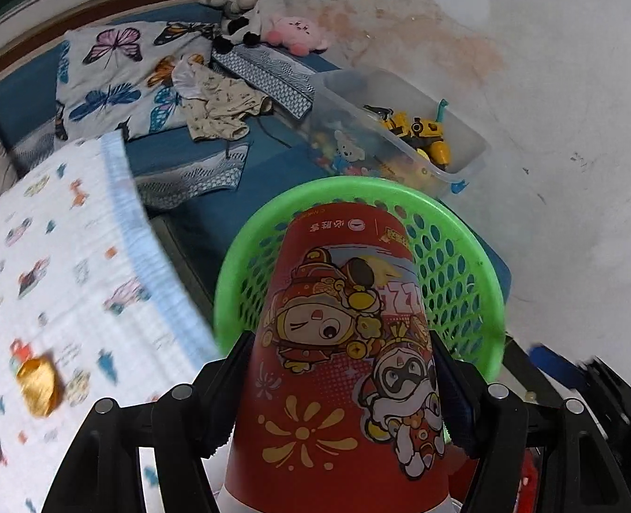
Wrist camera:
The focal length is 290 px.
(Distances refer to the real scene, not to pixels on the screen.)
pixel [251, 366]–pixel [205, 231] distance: 58 centimeters
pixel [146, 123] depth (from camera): 72 centimeters
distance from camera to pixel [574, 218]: 54 centimeters
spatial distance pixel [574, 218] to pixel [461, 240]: 61 centimeters
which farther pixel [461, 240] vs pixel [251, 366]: Pixel [461, 240]
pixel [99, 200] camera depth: 26 centimeters
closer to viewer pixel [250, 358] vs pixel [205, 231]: Pixel [250, 358]
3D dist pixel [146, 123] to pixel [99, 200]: 63 centimeters
